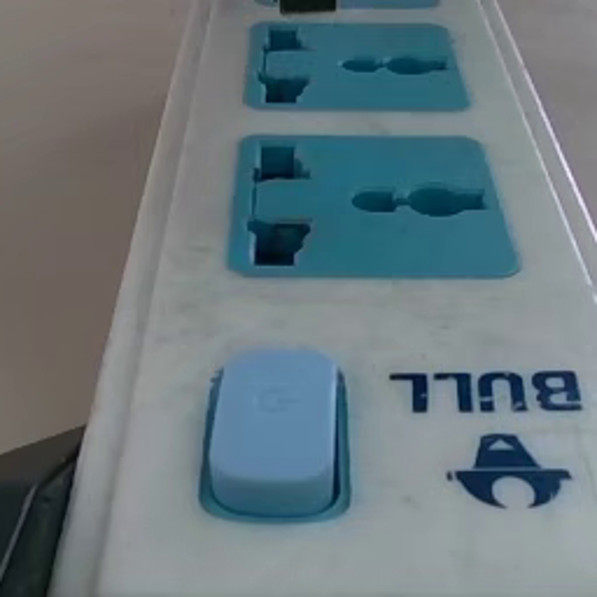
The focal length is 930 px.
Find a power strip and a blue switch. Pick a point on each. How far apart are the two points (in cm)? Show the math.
Power strip: pixel (390, 532), depth: about 7.5 cm
Blue switch: pixel (271, 439), depth: about 7.8 cm
Gap across the image: about 1.2 cm
Depth gap = 7.8 - 7.5 = 0.3 cm
Distance = sqrt(gap across the image^2 + depth gap^2) = sqrt(1.2^2 + 0.3^2) = 1.2 cm
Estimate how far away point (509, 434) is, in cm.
8.3
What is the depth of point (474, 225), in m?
0.108
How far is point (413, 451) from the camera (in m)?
0.082
